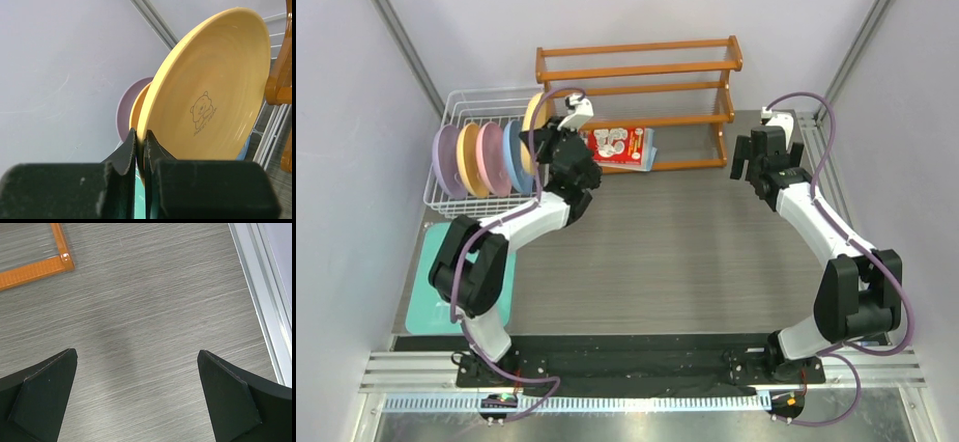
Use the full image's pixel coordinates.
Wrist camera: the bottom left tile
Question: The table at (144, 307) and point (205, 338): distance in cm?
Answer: I get 10.3 cm.

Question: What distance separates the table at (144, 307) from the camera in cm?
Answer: Its depth is about 30.9 cm.

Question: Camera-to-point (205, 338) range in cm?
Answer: Close to 31.8 cm.

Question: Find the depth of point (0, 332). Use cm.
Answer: Somewhere near 28.0 cm.

